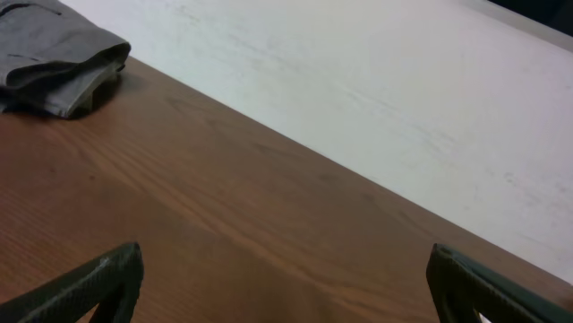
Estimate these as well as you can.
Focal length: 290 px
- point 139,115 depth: 47.5 cm
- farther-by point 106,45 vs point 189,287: 17.6 cm
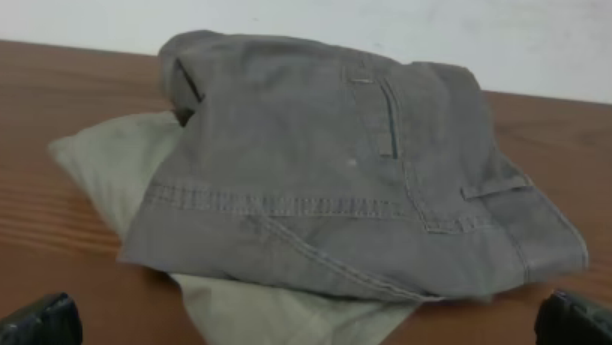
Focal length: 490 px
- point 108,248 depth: 33.8 cm
